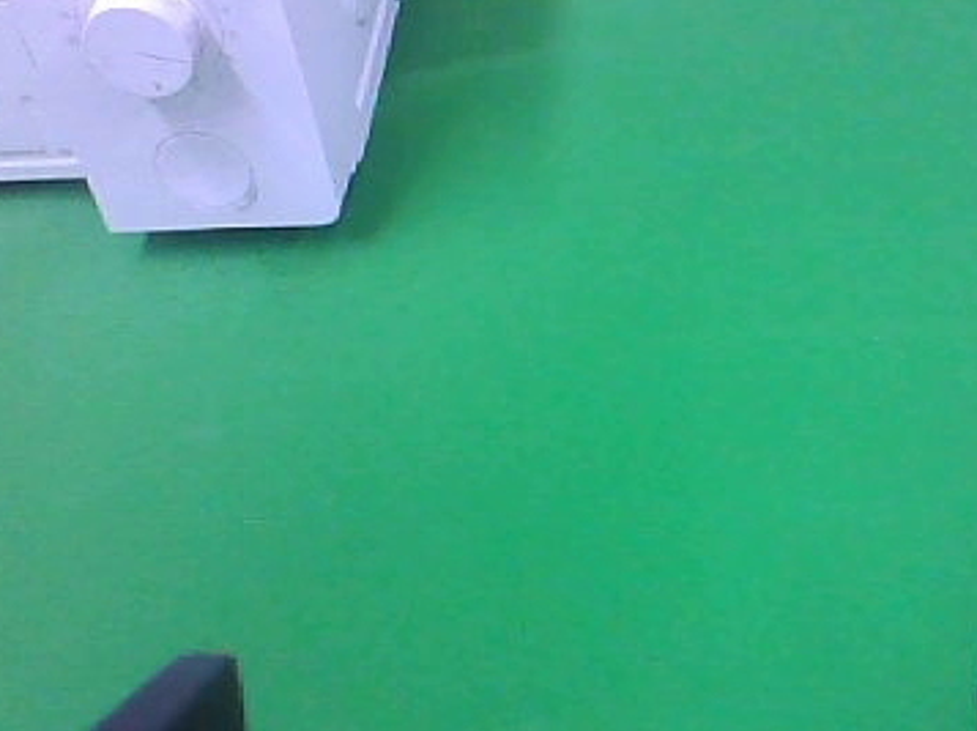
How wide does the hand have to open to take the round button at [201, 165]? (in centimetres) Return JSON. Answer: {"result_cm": 3.4}
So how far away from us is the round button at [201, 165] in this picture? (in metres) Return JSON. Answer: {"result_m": 0.503}
